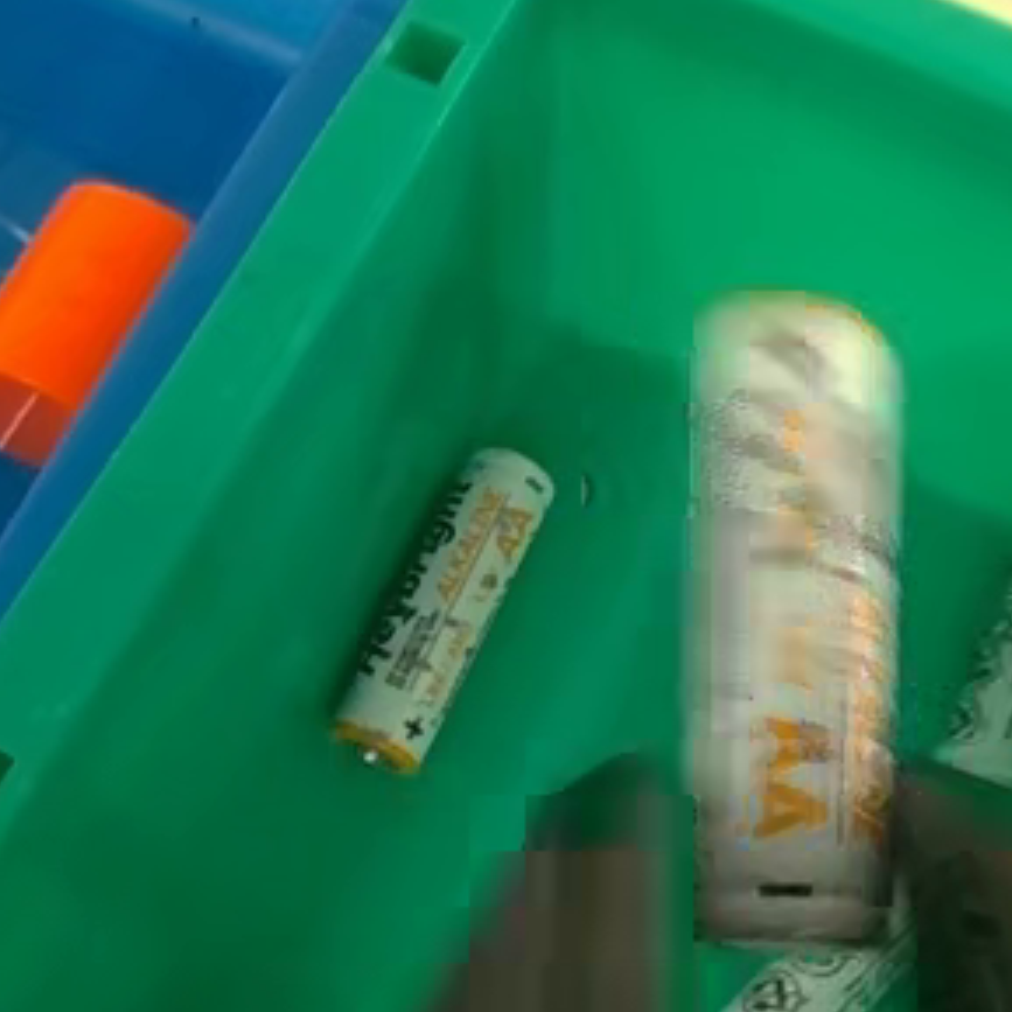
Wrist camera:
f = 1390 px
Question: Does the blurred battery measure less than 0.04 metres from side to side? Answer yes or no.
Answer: Yes.

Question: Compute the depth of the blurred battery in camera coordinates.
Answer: 0.101 metres.

